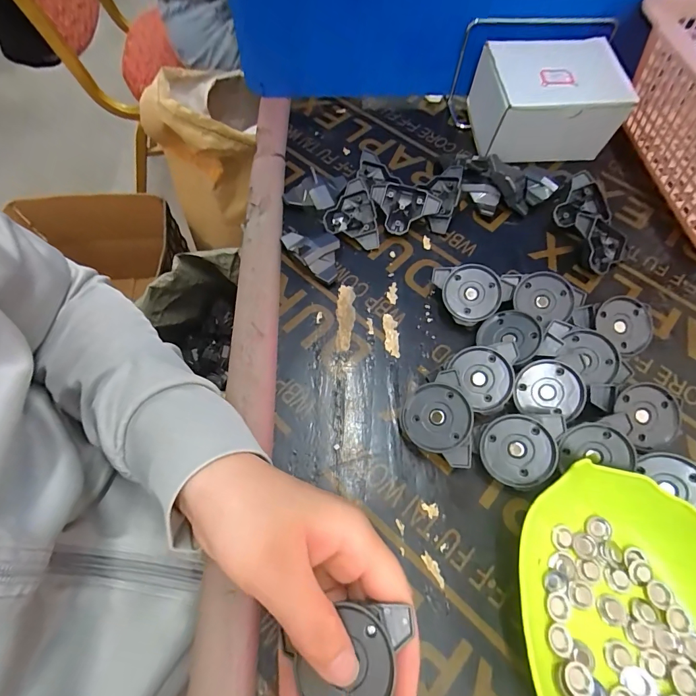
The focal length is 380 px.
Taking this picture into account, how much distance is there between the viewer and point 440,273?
0.974ft

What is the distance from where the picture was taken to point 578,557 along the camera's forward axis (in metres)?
0.22

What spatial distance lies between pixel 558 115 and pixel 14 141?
1.88 meters

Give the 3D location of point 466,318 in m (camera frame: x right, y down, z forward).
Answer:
(0.088, -0.022, 0.285)

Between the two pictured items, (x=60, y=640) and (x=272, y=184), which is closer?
(x=60, y=640)

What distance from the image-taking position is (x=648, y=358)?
0.28m

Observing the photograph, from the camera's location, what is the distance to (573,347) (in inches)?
10.43

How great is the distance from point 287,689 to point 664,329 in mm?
341

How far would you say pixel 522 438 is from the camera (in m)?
0.23

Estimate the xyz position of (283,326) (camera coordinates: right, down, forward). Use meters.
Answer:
(-0.049, -0.016, 0.289)

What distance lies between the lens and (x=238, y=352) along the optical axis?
26.8cm

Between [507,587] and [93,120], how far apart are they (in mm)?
1778

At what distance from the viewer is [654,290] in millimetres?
313

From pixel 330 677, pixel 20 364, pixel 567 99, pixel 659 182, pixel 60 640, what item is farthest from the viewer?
pixel 659 182

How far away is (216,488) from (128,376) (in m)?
0.11

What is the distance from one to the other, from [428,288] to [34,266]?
0.28m

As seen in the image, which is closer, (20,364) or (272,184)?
(20,364)

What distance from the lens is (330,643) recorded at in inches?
5.86

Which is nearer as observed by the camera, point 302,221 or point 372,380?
point 372,380

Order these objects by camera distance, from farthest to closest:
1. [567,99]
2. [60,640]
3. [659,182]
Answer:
[659,182] → [567,99] → [60,640]

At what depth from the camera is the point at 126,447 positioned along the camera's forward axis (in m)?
0.22

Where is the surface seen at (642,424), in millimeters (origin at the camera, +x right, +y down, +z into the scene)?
(188, 49, 244)

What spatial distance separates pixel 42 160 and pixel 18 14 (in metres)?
0.86
